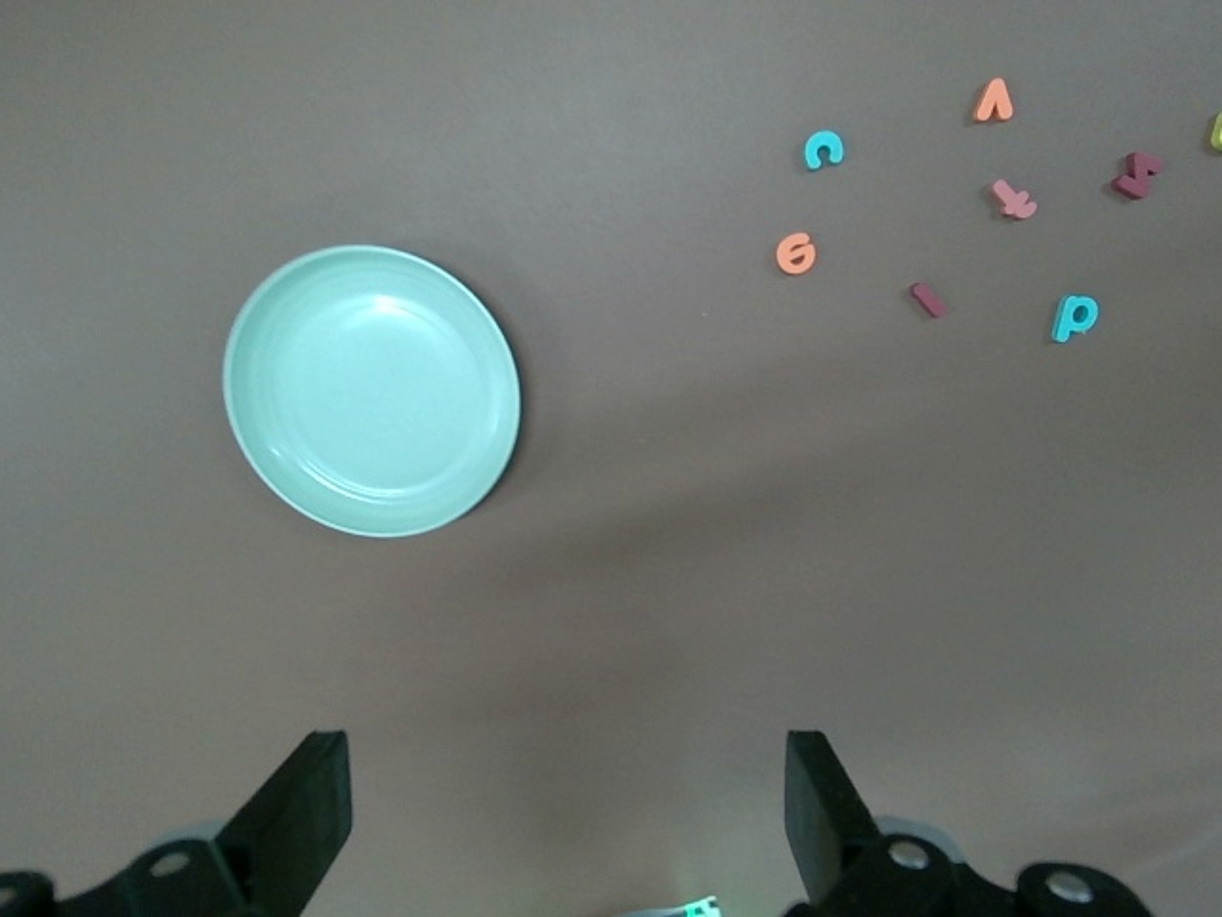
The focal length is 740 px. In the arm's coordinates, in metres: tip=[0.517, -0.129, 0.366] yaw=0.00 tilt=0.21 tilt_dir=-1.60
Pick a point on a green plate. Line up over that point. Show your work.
Green plate: at (373, 388)
Going straight down, the gripper lands at: (605, 397)
Offset right in the picture ≈ -0.160 m
Offset up in the picture ≈ 0.010 m
Picture right, in the arm's axes = (cos(yaw), sin(yaw)) = (cos(0.00), sin(0.00)) = (1.000, 0.000)
Picture up, in the arm's axes = (-sin(yaw), cos(yaw)) = (0.000, 1.000)
Move = offset right × picture right + offset up × picture up = -0.160 × (1.000, 0.000) + 0.010 × (0.000, 1.000) = (-0.160, 0.010) m
Target = tip + move = (0.517, -0.129) + (-0.160, 0.010) = (0.357, -0.119) m
Length of the move = √((-0.160)² + 0.010²) = 0.160 m
Lined up already (within 0.02 m)? 0.160 ≥ 0.02, so no
